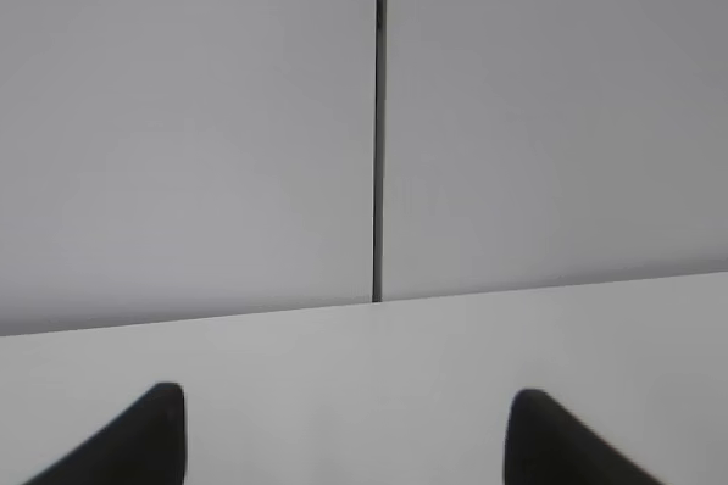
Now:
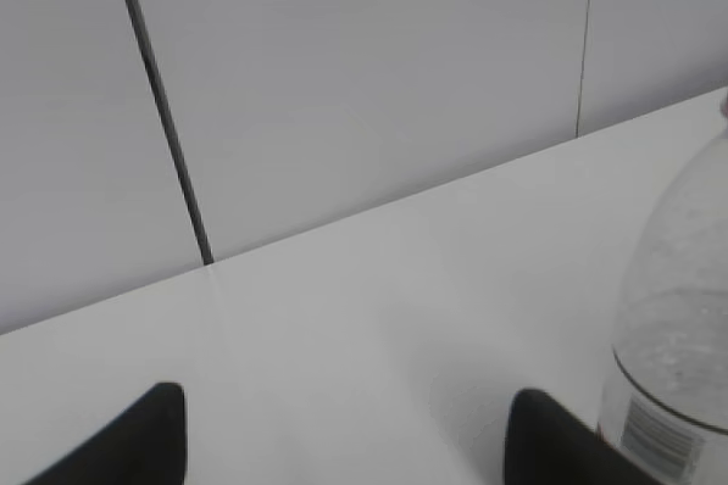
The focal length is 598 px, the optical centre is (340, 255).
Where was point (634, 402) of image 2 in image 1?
out of view
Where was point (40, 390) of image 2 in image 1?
[211, 372]
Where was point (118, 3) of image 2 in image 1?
[356, 57]
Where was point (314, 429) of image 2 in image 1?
[445, 483]
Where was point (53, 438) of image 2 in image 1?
[216, 417]
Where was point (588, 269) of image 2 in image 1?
out of view
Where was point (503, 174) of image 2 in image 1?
[677, 279]
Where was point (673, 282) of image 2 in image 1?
out of view
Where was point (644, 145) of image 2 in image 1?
out of view
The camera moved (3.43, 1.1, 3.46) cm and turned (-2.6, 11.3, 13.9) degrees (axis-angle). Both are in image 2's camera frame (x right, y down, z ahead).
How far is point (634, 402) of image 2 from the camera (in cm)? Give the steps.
Match in image 1: out of view, so can't triangulate
Depth ~ 18.3 cm
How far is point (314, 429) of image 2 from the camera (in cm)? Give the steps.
Match in image 1: (445, 483)
Lens distortion: small
Without the rotation = (445, 483) rotated by (2.6, -11.3, -13.9) degrees = (373, 431)
Parallax in x = 373 - 314 = 59 px
Pixels from centre = 373 - 340 = 33 px
Depth = (focal length * move right - pixels from centre * move ahead) / parallax = (598 * 3.43 - 33 * 3.46) / 59 = (2051.14 - 114.18) / 59 = 1936.96 / 59 = 32.8 cm
